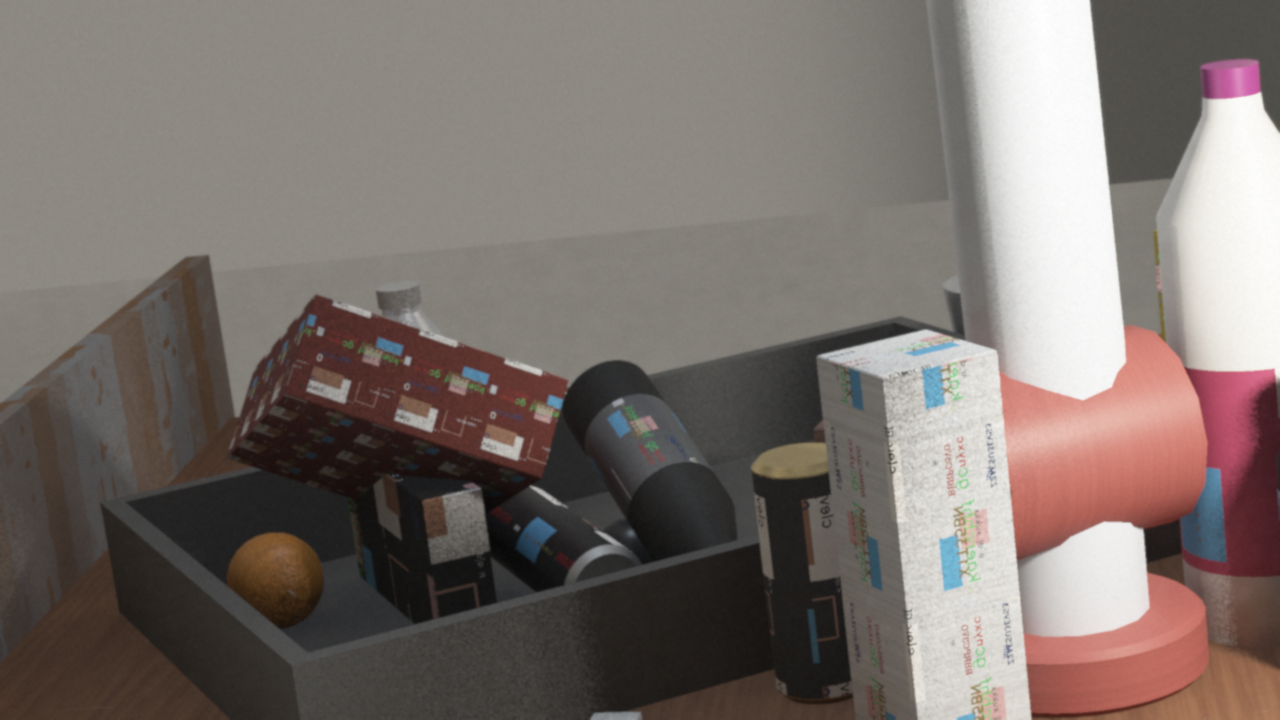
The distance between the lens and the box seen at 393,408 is 1.6 m.
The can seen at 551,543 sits 1.6 m from the camera.
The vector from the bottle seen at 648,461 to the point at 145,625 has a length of 0.3 m.
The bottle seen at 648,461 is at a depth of 1.7 m.
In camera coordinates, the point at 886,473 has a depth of 1.3 m.
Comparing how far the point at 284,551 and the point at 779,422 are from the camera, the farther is the point at 779,422.
